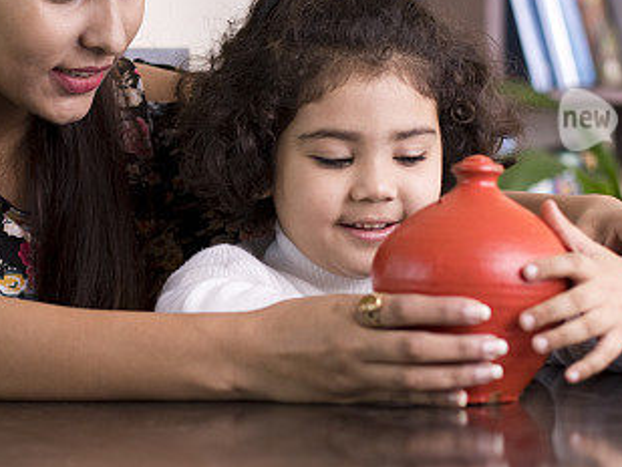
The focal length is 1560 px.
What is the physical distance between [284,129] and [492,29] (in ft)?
5.19

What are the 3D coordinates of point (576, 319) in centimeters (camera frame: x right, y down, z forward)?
(19, 6, 115)

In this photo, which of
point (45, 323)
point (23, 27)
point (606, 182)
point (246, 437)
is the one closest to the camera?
point (246, 437)

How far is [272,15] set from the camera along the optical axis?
1.69 m

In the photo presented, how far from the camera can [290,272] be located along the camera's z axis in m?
1.59

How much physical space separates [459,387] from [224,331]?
0.18 meters

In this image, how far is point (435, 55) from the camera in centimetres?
161

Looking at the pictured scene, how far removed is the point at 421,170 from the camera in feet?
5.08

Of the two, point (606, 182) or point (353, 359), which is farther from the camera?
point (606, 182)

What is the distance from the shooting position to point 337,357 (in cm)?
110

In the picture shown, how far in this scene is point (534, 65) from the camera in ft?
10.3

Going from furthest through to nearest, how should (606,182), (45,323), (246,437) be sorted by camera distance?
1. (606,182)
2. (45,323)
3. (246,437)

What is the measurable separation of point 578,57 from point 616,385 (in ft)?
6.70

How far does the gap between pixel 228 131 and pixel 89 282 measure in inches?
9.2

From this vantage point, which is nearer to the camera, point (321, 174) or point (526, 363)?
point (526, 363)

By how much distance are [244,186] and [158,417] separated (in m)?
0.55

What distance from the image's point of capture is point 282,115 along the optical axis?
5.23 ft

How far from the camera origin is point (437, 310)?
1.07 metres

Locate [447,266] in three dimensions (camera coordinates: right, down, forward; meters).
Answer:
(0.09, 0.02, 1.08)

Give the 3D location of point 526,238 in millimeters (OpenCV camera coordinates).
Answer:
(150, 3, 1104)

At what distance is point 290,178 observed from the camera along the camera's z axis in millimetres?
1544

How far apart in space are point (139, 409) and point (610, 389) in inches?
14.4

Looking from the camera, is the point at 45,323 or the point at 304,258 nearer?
the point at 45,323
